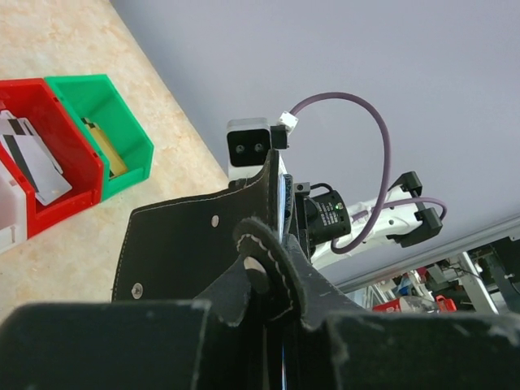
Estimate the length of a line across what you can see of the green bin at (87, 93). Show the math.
True size: about 18.3 cm
Edge pixels: (82, 75), (133, 184)
Size in pixels = sqrt((133 - 82)^2 + (184 - 75)^2) = 120 px
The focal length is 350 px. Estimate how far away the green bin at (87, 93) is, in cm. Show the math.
Distance = focal length * true size / size in pixels = 350 * 18.3 / 120 = 53.4 cm
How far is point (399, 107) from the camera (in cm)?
80.7
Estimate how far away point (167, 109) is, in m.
0.827
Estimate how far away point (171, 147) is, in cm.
77.6
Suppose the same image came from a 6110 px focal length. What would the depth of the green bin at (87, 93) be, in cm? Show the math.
Distance = focal length * true size / size in pixels = 6110 * 18.3 / 120 = 931.8 cm
